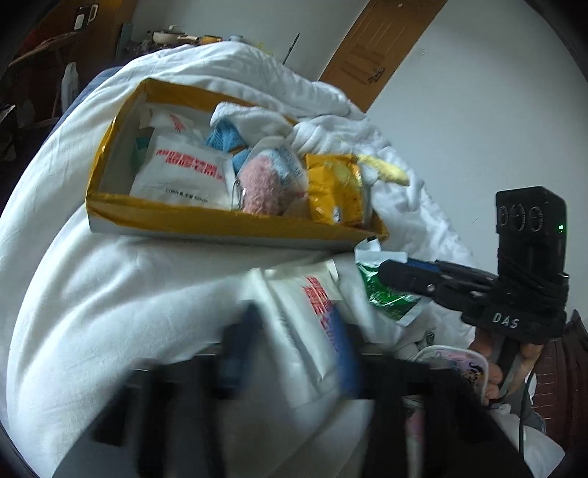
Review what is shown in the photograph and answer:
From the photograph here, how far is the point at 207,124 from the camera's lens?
0.763 ft

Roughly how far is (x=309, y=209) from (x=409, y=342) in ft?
0.57

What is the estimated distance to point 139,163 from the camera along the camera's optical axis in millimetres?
134

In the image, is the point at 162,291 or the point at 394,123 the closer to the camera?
the point at 162,291

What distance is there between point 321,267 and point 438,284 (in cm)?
9.0

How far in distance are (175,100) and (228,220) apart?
0.19 meters

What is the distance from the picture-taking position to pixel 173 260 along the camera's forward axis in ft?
0.40

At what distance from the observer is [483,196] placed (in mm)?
1067

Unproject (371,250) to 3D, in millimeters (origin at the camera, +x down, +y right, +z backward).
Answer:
(2, 59, -164)

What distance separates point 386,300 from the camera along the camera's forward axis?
156 millimetres

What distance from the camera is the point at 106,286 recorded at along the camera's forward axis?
0.09 m

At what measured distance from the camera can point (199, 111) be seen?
0.723 ft

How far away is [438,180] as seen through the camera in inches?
52.91

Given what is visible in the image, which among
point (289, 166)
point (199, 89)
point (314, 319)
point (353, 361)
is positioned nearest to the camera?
point (353, 361)

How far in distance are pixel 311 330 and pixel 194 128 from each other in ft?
0.80

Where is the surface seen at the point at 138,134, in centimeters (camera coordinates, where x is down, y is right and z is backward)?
(-9.9, -13.6, -14.7)

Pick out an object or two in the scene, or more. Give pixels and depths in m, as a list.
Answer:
- white pouch (301,316): 0.122 m

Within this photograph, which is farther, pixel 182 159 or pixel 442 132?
pixel 442 132
